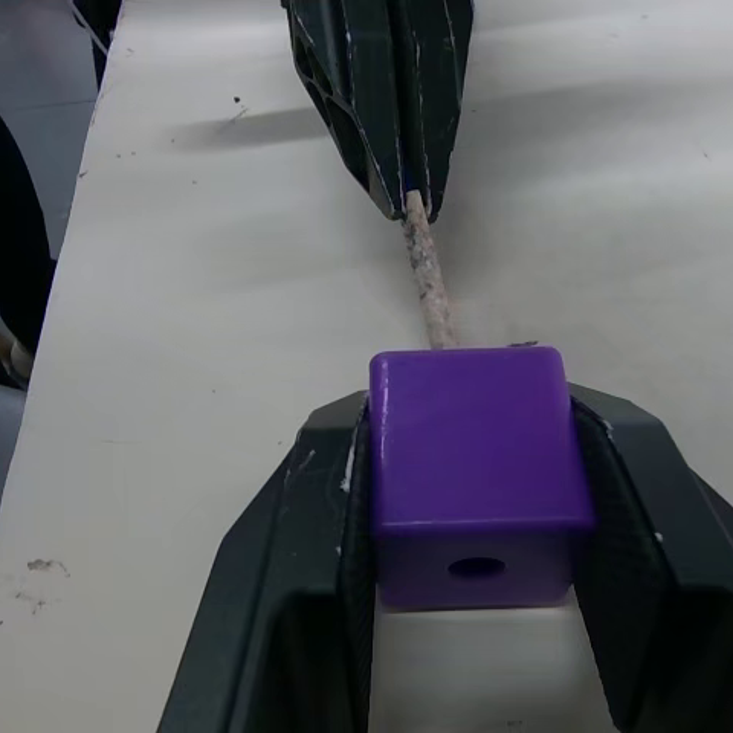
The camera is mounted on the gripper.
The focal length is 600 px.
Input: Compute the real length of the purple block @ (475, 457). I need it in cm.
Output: 3.8
